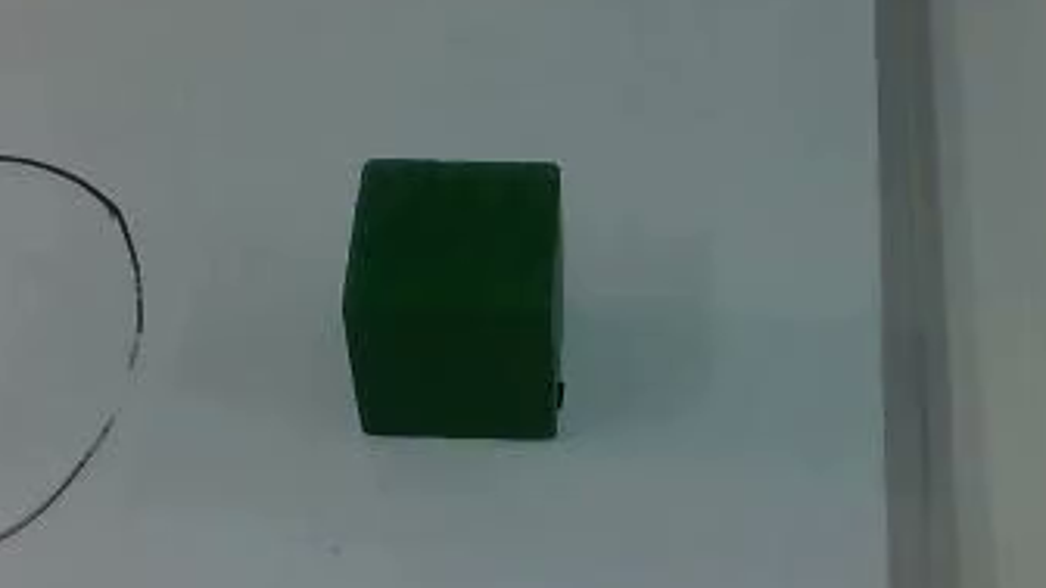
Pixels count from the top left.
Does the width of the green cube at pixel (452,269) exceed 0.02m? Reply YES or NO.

YES.

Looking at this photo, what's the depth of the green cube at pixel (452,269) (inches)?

17.1

